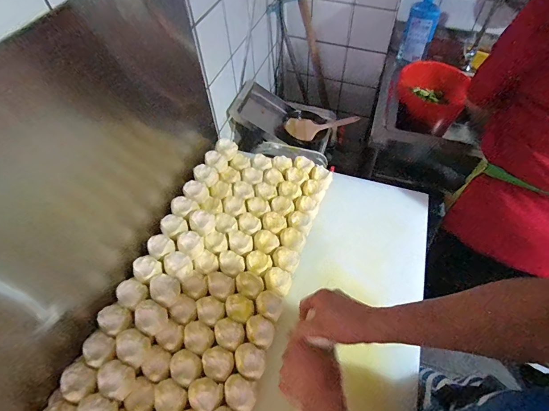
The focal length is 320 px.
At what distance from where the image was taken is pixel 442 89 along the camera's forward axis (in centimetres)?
123.7

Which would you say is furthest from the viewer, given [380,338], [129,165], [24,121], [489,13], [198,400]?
[489,13]

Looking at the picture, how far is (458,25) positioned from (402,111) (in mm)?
419

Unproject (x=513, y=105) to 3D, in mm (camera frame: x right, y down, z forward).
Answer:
(533, -222, 677)

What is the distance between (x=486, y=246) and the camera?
72.1 centimetres

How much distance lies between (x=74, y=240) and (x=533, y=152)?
3.430 feet

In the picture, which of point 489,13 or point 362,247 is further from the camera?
point 489,13

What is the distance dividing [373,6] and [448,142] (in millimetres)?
565

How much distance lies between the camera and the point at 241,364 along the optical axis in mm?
581

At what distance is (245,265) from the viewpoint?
705 mm

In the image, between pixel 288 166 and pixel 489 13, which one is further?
pixel 489 13

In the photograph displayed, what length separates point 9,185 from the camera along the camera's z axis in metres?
0.761

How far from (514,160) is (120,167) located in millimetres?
959

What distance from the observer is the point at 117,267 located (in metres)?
0.686

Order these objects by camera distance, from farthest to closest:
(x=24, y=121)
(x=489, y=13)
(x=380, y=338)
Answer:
(x=489, y=13)
(x=24, y=121)
(x=380, y=338)

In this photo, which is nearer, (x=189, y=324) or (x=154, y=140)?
(x=189, y=324)

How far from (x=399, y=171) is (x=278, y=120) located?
19.67 inches

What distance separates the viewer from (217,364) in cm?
58.3

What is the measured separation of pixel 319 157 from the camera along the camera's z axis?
0.966 metres

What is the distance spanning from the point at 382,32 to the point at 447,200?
26.92 inches

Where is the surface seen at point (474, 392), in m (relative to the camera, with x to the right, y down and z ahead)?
(0.309, 0.288, 0.480)

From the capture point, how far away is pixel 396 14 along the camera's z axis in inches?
45.18

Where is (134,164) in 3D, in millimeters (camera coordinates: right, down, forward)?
(-381, -114, 925)
